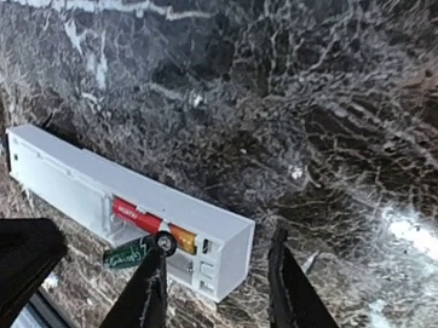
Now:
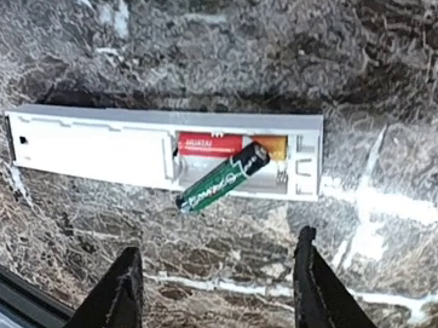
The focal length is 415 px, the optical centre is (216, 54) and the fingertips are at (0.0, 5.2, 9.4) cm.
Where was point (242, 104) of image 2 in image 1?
[186, 183]
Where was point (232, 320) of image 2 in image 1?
out of view
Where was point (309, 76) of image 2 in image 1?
[247, 177]
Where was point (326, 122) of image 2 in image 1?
[257, 227]
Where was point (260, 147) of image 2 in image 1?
[169, 237]
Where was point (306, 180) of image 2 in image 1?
[208, 281]
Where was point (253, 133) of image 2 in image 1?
[169, 221]
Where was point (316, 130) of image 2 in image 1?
[227, 238]
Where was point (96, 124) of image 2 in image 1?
[60, 165]
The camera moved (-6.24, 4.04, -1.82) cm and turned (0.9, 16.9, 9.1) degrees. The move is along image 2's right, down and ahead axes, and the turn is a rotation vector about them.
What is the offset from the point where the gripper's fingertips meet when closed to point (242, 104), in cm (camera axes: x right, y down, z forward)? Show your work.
Match in image 1: (186, 183)
Lens distortion: small
With the camera's turn undone = (186, 183) rotated by (-0.9, -16.9, -9.1) degrees = (80, 212)
Shift in x = 80 - 242 = -162 px
Pixels from centre = 80 - 216 = -136 px
Depth = (focal length × move right - pixels from centre × move ahead) / shift = (415 × (-6.24) - (-136) × (-1.82)) / (-162) = (-2589.6 - 247.52) / (-162) = -2837.12 / (-162) = 17.5 cm
Right of the camera = (x - centre x) × depth / focal length = (242 - 216) × 17.5 / 415 = 1.1 cm
Down from the camera = (y - centre y) × depth / focal length = (104 - 54) × 17.5 / 415 = 2.1 cm
Offset = (right, down, depth) - fingertips = (1.1, 2.1, 17.5) - (0.0, 5.2, 9.4) = (1.1, -3.1, 8.1) cm
Between the fingers? no
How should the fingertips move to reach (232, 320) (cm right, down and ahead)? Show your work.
Match in image 1: out of view, so can't triangulate
Depth ≈ 19.2 cm
Right of the camera ≈ 0.9 cm
Down from the camera ≈ 14.3 cm
Offset = (right, down, depth) - fingertips = (0.9, 14.3, 19.2) - (0.0, 5.2, 9.4) = (0.9, 9.1, 9.8) cm
Between the fingers? no
